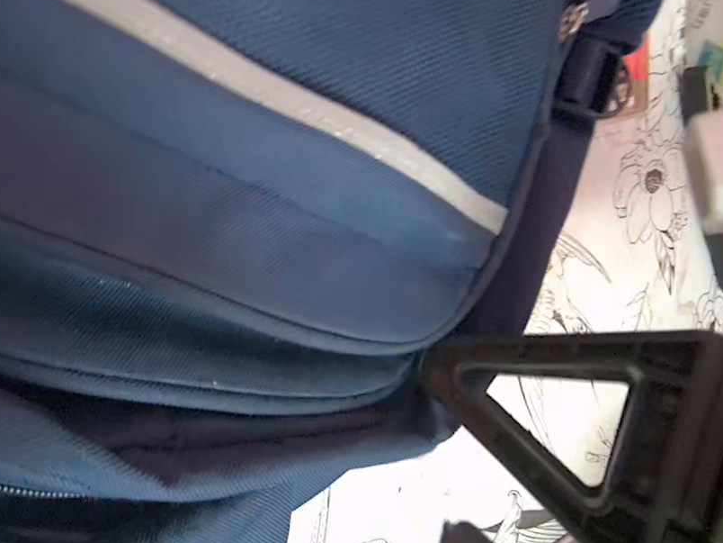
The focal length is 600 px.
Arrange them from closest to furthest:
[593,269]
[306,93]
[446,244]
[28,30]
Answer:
[28,30]
[306,93]
[446,244]
[593,269]

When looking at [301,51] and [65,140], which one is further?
[301,51]

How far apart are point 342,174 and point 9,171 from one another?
0.085m

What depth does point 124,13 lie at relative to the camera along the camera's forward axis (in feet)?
0.377

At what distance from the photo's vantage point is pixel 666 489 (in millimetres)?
181

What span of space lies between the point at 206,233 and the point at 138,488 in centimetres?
5.9

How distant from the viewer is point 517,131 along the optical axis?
22.0 centimetres

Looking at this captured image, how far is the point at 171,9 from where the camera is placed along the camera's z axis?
0.121 m

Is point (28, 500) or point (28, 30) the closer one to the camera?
point (28, 30)

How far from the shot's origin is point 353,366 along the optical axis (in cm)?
18.9

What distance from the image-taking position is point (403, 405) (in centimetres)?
21.9

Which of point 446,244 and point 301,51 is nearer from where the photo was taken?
point 301,51

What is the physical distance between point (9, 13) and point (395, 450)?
0.168 m

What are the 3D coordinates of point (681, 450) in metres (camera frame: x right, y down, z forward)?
(0.074, 0.040, 0.182)

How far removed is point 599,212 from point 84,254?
35.3cm

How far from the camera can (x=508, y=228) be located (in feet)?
0.754

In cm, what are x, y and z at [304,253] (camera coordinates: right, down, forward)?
(-1.6, -0.5, 16.2)

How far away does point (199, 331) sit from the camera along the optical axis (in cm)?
14.7

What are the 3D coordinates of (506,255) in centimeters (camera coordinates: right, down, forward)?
(5.0, -0.7, 25.0)

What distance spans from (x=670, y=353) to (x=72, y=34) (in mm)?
170

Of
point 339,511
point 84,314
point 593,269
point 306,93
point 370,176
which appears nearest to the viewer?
point 84,314

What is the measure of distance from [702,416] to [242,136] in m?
0.131

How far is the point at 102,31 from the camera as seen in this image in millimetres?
113
